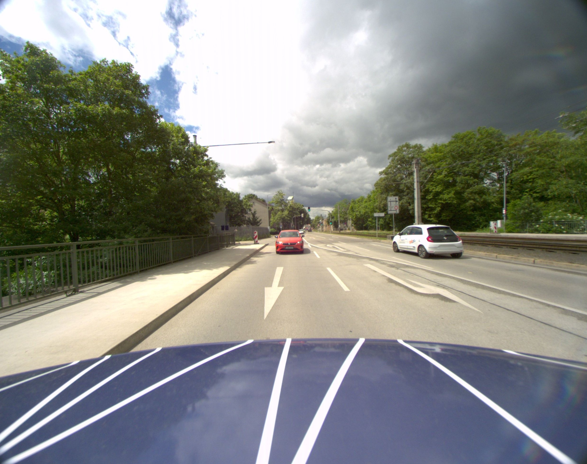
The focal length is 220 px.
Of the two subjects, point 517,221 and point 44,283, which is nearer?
point 44,283

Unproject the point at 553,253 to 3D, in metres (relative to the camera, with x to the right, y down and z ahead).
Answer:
(11.35, 0.93, 9.73)

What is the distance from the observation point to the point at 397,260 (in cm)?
1028

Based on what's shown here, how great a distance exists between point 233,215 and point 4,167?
5465 centimetres

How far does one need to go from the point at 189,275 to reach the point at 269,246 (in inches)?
480

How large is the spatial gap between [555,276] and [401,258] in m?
4.89

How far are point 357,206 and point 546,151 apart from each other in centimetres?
4632

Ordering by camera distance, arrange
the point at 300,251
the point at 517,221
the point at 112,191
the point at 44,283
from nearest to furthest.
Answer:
the point at 44,283
the point at 112,191
the point at 300,251
the point at 517,221

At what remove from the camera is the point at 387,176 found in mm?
42280

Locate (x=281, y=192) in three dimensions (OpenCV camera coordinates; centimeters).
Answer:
(-401, -1258, 6857)

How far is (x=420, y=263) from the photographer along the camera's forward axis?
9596mm

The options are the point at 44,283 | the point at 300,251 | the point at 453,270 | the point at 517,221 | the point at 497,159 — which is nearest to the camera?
the point at 44,283

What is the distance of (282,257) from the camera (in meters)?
12.4

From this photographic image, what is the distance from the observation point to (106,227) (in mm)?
8325

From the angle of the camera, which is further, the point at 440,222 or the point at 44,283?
the point at 440,222

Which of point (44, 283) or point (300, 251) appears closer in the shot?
point (44, 283)

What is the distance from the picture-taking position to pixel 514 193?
33.0m

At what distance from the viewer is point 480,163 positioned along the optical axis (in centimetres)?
3390

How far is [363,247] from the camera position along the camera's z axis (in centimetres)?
1680

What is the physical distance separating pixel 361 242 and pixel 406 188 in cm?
2314

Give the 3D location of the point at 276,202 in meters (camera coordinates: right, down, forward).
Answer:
(-5.49, -9.19, 67.44)

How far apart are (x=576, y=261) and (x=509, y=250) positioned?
12.8 feet

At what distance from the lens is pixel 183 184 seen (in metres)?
11.0
